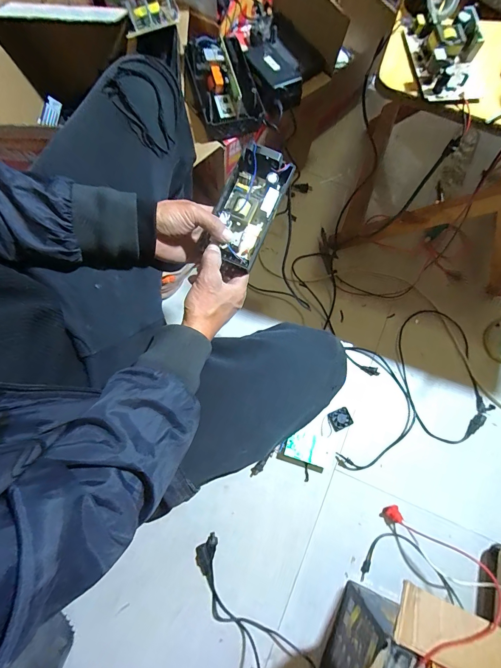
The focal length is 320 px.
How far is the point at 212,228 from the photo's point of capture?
1.416ft

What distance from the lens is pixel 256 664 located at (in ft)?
2.350

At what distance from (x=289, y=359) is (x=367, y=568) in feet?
2.119

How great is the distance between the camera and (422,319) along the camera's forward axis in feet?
2.995

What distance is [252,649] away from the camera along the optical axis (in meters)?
0.722

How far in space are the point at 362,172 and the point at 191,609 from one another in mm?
1268

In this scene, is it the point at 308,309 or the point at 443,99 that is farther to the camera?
the point at 308,309

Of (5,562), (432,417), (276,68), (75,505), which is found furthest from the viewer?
(432,417)

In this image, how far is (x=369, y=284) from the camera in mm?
944

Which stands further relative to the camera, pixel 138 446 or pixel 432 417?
pixel 432 417

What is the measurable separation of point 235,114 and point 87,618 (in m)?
1.145

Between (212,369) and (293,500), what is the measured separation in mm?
540

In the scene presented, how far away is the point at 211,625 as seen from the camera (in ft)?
2.415

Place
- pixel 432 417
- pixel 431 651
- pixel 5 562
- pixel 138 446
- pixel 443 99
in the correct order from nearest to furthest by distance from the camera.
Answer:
pixel 5 562 → pixel 138 446 → pixel 443 99 → pixel 431 651 → pixel 432 417

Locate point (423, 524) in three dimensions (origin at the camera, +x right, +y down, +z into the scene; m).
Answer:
(0.427, 0.473, 0.804)

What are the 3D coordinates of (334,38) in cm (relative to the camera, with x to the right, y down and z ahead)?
(17.7, -62.2, 68.3)

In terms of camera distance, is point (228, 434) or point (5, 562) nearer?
point (5, 562)

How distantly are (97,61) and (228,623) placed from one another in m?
1.346

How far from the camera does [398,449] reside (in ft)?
2.752

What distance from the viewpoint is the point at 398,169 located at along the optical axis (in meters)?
1.171

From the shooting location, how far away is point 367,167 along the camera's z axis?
1011mm

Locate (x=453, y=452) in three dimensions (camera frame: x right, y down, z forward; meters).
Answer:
(0.529, 0.308, 0.846)

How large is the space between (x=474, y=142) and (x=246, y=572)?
4.593 ft
